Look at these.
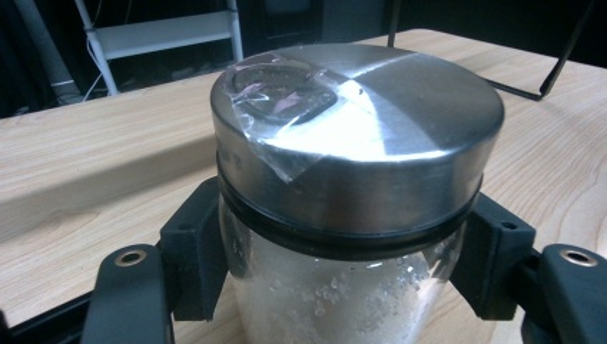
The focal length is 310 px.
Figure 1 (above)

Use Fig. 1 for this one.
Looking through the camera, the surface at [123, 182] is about 196 millimetres away.
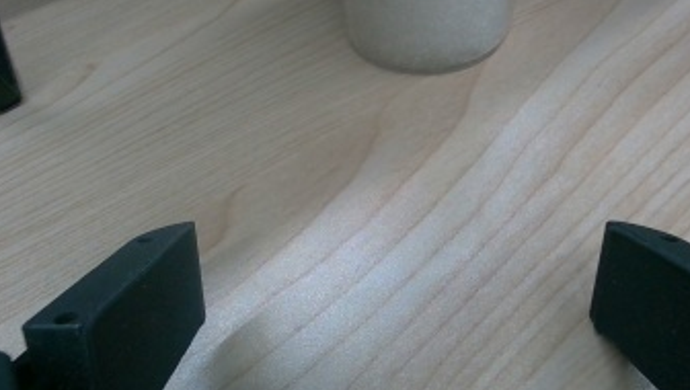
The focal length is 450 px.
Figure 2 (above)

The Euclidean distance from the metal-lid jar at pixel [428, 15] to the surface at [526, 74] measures 40 millimetres.
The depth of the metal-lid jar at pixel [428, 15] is 145 millimetres.
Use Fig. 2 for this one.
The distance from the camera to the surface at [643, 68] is 149 millimetres.
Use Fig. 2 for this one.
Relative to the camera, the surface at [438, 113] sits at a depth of 147 millimetres.
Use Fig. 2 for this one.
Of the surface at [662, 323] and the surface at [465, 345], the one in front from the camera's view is the surface at [662, 323].
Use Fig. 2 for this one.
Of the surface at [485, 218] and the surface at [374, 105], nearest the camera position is the surface at [485, 218].
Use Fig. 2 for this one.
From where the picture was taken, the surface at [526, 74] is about 153 millimetres away.
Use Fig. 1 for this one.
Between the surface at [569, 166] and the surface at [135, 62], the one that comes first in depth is the surface at [569, 166].
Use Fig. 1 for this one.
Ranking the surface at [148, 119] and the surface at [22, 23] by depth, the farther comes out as the surface at [22, 23].
